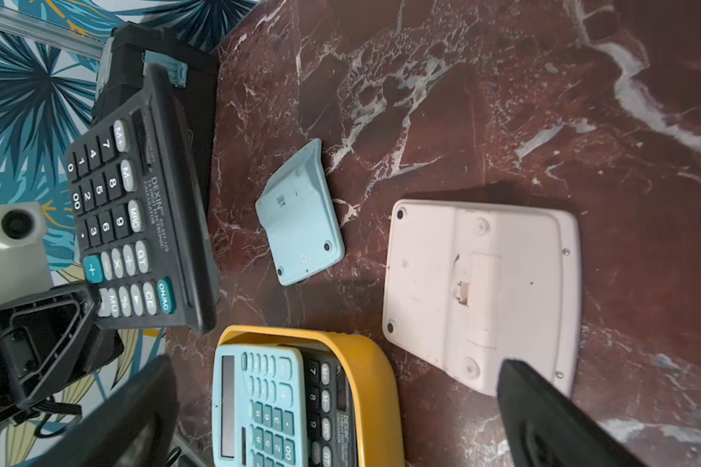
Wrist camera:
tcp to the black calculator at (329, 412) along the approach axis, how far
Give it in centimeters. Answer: 13.2 centimeters along the approach axis.
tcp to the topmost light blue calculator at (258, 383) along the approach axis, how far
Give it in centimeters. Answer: 17.2 centimeters along the approach axis.
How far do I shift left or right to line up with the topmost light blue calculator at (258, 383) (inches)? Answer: For the topmost light blue calculator at (258, 383): 3.2 inches left.
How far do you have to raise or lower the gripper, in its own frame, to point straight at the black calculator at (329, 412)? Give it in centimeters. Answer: The up/down move of the end effector in its own frame that lines it up with the black calculator at (329, 412) is 23.0 centimeters down.
